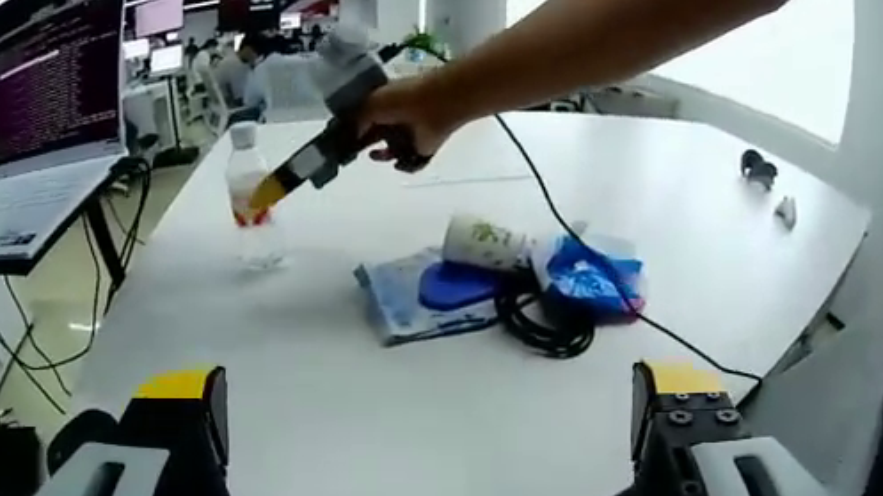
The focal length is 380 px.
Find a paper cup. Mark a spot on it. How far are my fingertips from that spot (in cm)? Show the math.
Where the fingertips would meet: at (409, 356), depth ≈ 12.4 cm
Paper cup: at (477, 242), depth ≈ 40.0 cm
Ahead = object depth - fingertip depth = 40.0 - 12.4 = 27.6 cm
Right of the fingertips ≈ 6.7 cm
Down from the fingertips ≈ -1.7 cm
Total distance = √(ahead² + right² + down²) = √(27.6² + 6.7² + (-1.7)²) = 28.5 cm
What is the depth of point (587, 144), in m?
0.995
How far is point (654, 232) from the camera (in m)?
0.540
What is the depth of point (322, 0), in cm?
560.9
